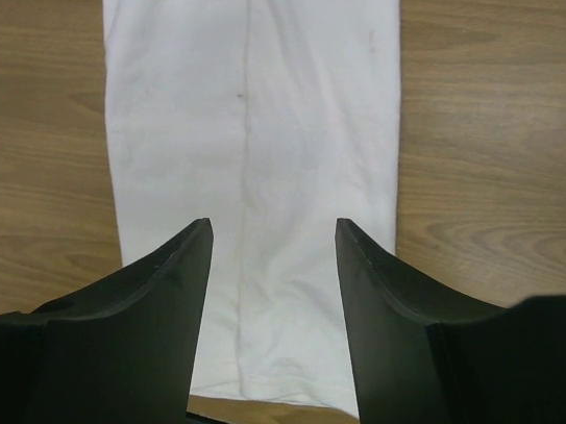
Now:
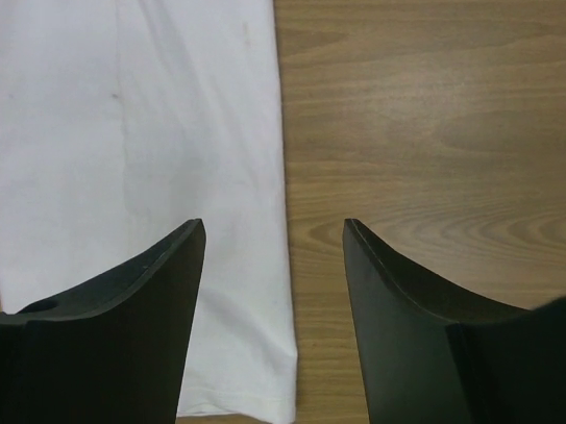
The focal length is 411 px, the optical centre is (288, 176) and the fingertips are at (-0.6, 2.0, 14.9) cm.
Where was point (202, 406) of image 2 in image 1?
[297, 396]
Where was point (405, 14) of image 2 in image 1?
out of view
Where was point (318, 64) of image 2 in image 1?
[463, 62]
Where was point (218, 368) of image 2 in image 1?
[318, 360]
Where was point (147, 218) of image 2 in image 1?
[262, 211]
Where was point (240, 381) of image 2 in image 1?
[337, 375]
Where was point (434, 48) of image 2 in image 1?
out of view
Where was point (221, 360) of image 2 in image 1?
[321, 353]
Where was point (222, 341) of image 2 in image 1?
[324, 334]
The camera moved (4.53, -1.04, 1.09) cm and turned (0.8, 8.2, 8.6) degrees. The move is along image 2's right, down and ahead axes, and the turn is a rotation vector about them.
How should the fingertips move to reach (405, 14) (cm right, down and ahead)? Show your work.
Same point in image 1: out of view, so can't triangulate
Depth by eye ≈ 27.2 cm
Right of the camera ≈ 7.9 cm
Down from the camera ≈ -10.8 cm
Offset = (right, down, depth) − fingertips = (7.9, -10.8, 27.2) − (-0.6, 2.0, 14.9) = (8.5, -12.8, 12.3) cm
Would the fingertips close on that exact spot? no
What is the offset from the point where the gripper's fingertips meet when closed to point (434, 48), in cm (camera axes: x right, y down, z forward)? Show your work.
Same point in image 1: out of view, so can't triangulate
Depth by eye ≈ 27.3 cm
Right of the camera = (x − centre x) × depth ÷ focal length = (434 − 288) × 27.3 ÷ 411 = 9.7 cm
Down from the camera = (y − centre y) × depth ÷ focal length = (48 − 176) × 27.3 ÷ 411 = -8.5 cm
Offset = (right, down, depth) − fingertips = (9.7, -8.5, 27.3) − (-0.6, 2.0, 14.9) = (10.3, -10.5, 12.4) cm
Would the fingertips close on that exact spot? no
